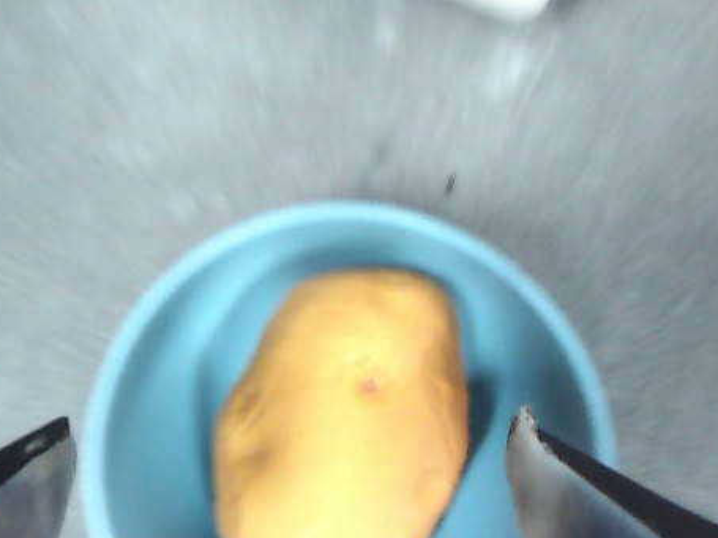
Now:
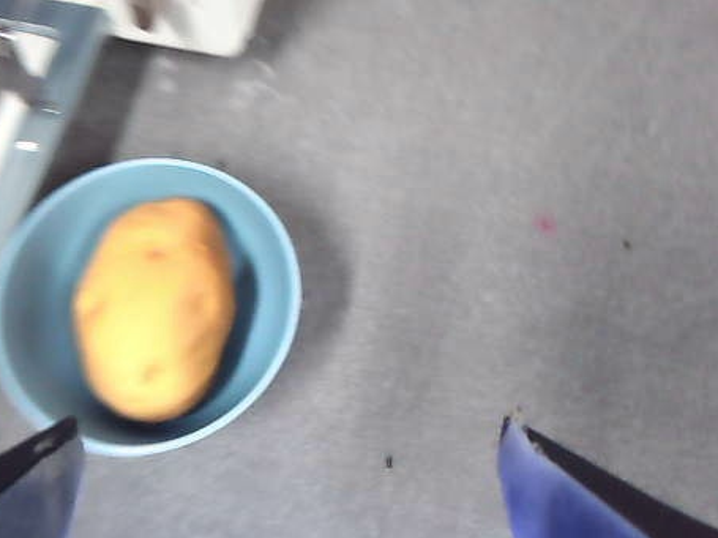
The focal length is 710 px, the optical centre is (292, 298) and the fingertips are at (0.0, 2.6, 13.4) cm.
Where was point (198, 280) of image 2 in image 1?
[430, 445]
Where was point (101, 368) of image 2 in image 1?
out of view
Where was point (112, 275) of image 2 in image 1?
[294, 408]
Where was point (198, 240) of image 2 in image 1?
[438, 373]
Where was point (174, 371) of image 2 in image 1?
out of view
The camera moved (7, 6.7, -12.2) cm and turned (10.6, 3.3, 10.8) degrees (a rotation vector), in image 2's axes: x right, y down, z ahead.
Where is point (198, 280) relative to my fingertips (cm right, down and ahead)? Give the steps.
Same point in image 1: (430, 445)
Lens distortion: small
With the camera's turn undone = (430, 445) rotated by (-10.6, -3.3, -10.8) degrees = (433, 559)
Shift in y = 559 - 280 = 279 px
Pixels from centre = 559 - 298 = 261 px
Depth = (focal length · move down - pixels from centre · move ahead) / shift = (710 · 6.7 - 261 · (-12.2)) / 279 = (4757 - (-3184.2)) / 279 = 7941.2 / 279 = 28.5 cm
Right of the camera = (x - centre x) · depth / focal length = (198 - 292) · 28.5 / 710 = -3.8 cm
Down from the camera = (y - centre y) · depth / focal length = (280 - 298) · 28.5 / 710 = -0.7 cm
From the fingertips = (right, down, depth) - fingertips = (-3.8, -0.7, 28.5) - (0.0, 2.6, 13.4) = (-3.8, -3.3, 15.1) cm
Between the fingers? no
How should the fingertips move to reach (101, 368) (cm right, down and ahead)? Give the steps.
Same point in image 1: out of view, so can't triangulate
Estimated depth ≈ 28.2 cm
Right of the camera = (x - centre x) · depth / focal length = (101 - 292) · 28.2 / 710 = -7.6 cm
Down from the camera = (y - centre y) · depth / focal length = (368 - 298) · 28.2 / 710 = 2.8 cm
From the fingertips = (right, down, depth) - fingertips = (-7.6, 2.8, 28.2) - (0.0, 2.6, 13.4) = (-7.6, 0.2, 14.8) cm
Between the fingers? no
